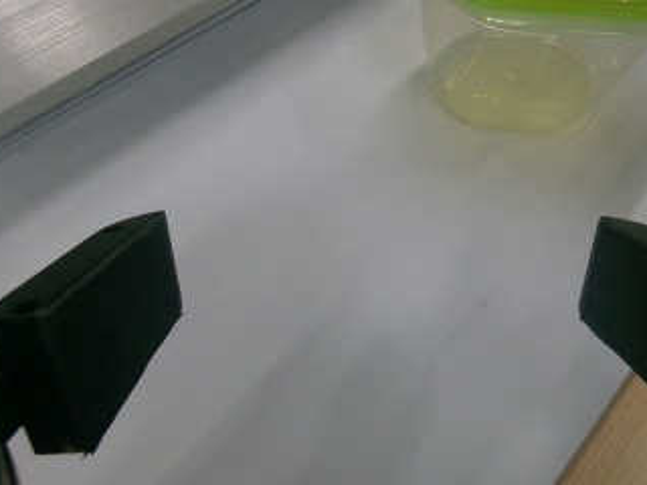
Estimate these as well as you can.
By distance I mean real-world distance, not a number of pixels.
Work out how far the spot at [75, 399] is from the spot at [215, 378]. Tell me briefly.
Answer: Around 74 mm, point to point.
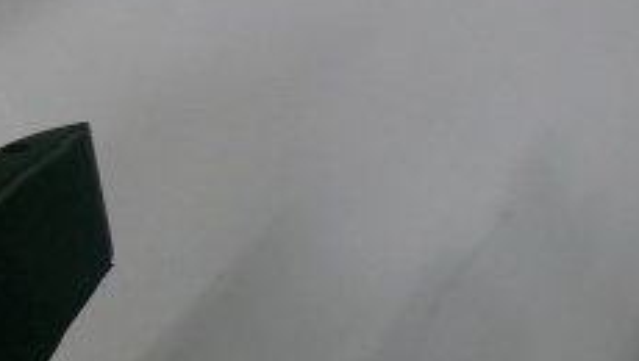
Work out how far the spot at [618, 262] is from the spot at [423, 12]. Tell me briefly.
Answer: Around 79 mm, point to point.
